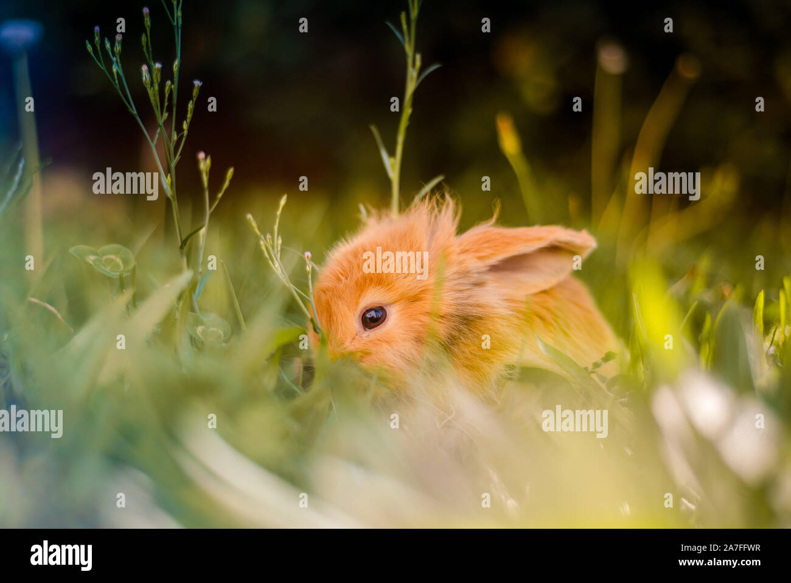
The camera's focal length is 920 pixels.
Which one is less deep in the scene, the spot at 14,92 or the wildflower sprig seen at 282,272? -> the wildflower sprig seen at 282,272
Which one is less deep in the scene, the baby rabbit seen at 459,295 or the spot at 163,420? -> the spot at 163,420
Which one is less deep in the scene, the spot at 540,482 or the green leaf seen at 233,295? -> the spot at 540,482
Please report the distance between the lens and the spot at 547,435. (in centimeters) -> 33.0cm
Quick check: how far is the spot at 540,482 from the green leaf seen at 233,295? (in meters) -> 0.165m
